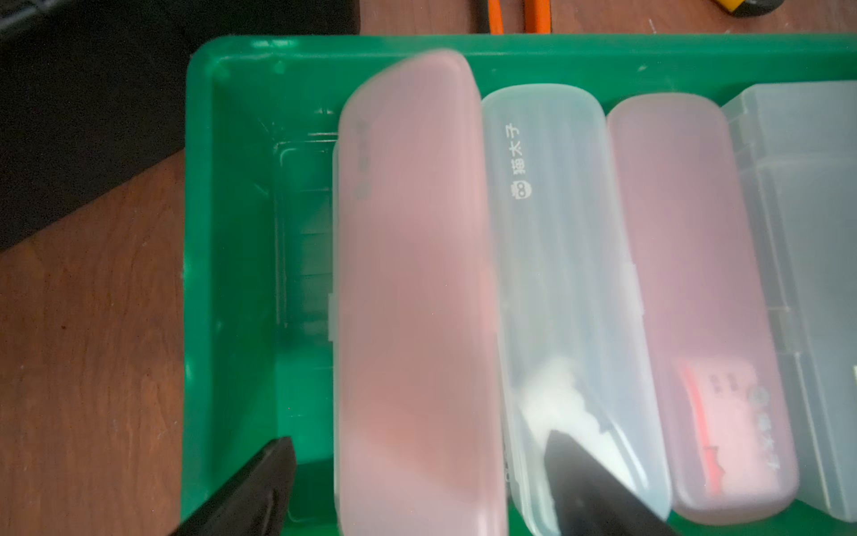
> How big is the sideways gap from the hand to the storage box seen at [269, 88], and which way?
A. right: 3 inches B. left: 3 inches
B. left: 3 inches
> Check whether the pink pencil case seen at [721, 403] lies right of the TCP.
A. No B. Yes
B. Yes
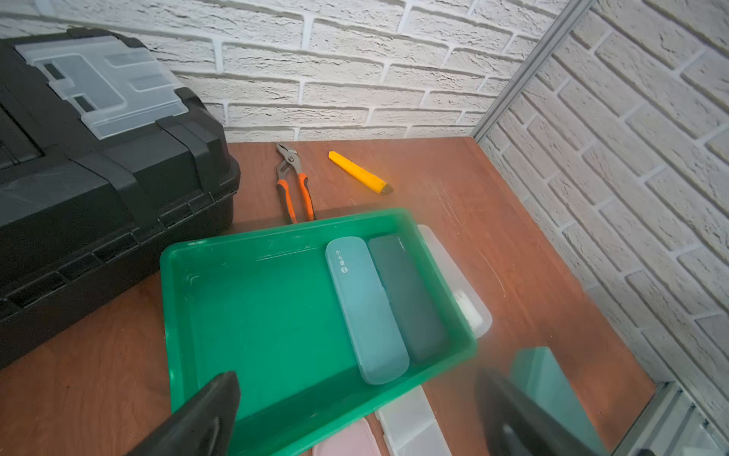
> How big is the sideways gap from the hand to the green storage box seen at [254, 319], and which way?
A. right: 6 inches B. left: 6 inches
B. left: 6 inches
